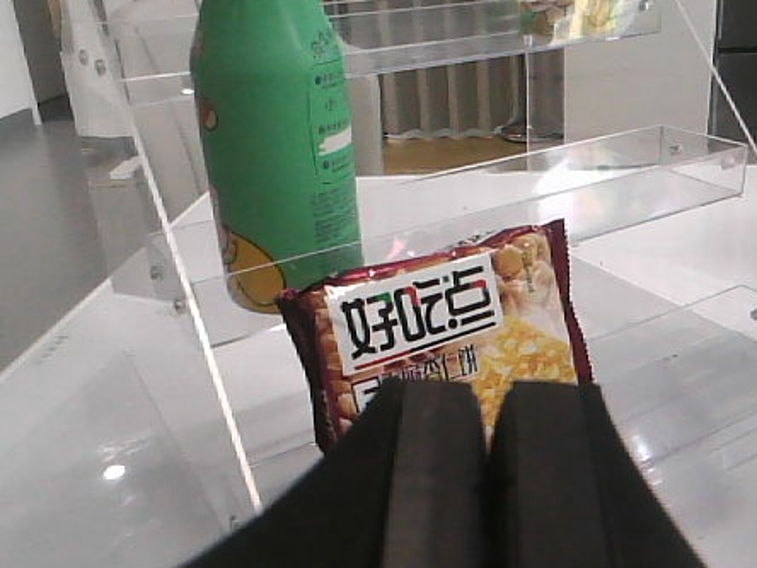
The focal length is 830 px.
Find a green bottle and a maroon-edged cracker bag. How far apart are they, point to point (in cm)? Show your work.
Green bottle: pixel (268, 116), depth ≈ 35.0 cm
Maroon-edged cracker bag: pixel (442, 331), depth ≈ 36.6 cm
Offset in the image plane ≈ 11.6 cm
Depth offset = 36.6 - 35.0 = 1.6 cm
Straight-line distance = √(offset in the image plane² + depth offset²) = √(11.6² + 1.6²) = 11.7 cm
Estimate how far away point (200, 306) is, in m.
0.363
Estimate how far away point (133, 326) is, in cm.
60.7
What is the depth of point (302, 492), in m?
0.087
